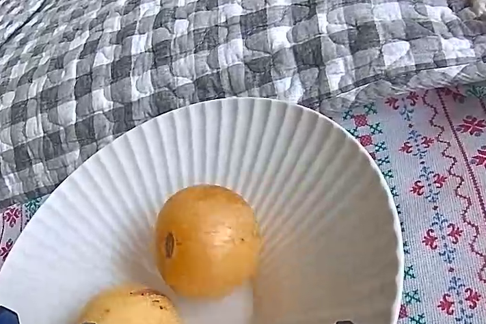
How wide is the orange-yellow fruit near column 206, row 228, for grasping purposes (millimeters)? Just the number.
=> 47
What's the depth of the orange-yellow fruit near column 206, row 228 in this frame (millimeters)? Just the number.
=> 207
